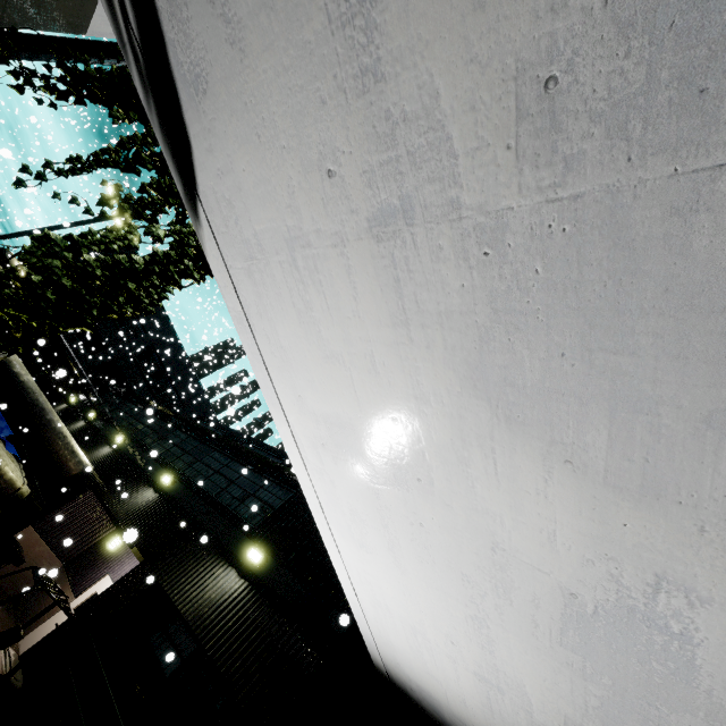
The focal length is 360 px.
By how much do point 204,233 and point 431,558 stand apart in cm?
320

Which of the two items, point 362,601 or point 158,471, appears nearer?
point 362,601

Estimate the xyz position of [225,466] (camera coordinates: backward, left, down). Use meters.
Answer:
(-13.02, 4.94, 3.72)

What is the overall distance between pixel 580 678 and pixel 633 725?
1.09ft

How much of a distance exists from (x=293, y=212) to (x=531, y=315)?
1468 mm

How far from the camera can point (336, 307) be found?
7.54 feet

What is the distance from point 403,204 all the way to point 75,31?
9.97 ft

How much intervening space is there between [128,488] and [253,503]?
18.5 feet

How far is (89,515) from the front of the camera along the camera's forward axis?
1372cm

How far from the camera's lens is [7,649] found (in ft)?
22.7

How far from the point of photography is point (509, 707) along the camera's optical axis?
3203 millimetres

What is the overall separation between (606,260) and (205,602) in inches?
385

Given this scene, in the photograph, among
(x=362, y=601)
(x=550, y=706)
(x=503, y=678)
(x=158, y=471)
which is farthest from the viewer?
(x=158, y=471)

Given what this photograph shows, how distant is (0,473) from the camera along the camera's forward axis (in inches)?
527

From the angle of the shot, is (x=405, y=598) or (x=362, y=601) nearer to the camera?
(x=405, y=598)

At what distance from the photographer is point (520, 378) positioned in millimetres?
1676

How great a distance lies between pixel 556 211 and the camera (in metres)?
1.29

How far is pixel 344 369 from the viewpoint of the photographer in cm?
254

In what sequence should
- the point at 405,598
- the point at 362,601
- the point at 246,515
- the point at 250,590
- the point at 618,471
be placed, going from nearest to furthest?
the point at 618,471 → the point at 405,598 → the point at 362,601 → the point at 250,590 → the point at 246,515

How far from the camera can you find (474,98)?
1.29m

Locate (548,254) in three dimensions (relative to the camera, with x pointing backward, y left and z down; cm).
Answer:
(-136, -70, -41)

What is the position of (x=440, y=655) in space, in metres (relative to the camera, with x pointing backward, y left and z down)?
(-3.67, -0.79, 2.95)

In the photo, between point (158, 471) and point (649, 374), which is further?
point (158, 471)
